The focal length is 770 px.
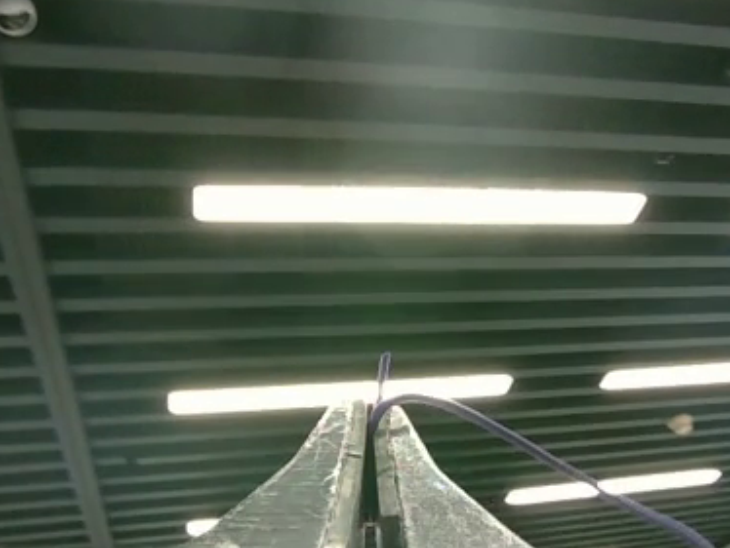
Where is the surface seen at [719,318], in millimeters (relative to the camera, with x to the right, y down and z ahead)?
(1275, 162, 2715)

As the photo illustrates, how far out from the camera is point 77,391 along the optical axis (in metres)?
2.282

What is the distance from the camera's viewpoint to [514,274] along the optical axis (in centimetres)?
229.8

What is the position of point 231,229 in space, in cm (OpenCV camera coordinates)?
(-33.5, -11.1, 194.6)

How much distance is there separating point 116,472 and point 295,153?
4.977 ft

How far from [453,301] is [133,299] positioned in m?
0.920

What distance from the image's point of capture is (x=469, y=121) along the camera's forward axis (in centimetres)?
177.7

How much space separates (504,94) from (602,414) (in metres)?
1.787

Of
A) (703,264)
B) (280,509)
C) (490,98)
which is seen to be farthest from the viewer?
(703,264)

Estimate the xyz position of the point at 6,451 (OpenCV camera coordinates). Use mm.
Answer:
(-1149, 570, 2432)

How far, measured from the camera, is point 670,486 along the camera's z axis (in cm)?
378.1

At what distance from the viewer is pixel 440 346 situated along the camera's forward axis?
2509 millimetres

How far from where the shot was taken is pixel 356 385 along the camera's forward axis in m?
2.560

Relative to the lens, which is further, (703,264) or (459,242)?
(703,264)

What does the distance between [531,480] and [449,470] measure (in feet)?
1.553

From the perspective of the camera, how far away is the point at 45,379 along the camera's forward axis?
2132mm

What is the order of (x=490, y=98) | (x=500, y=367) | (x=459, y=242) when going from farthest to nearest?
(x=500, y=367) > (x=459, y=242) > (x=490, y=98)

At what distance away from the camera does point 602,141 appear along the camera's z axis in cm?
187.9

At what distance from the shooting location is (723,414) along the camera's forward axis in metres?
3.350

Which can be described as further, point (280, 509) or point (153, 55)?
point (153, 55)

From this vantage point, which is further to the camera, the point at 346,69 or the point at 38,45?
the point at 346,69

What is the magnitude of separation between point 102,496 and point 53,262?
1290mm

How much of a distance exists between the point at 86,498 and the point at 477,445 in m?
1.524
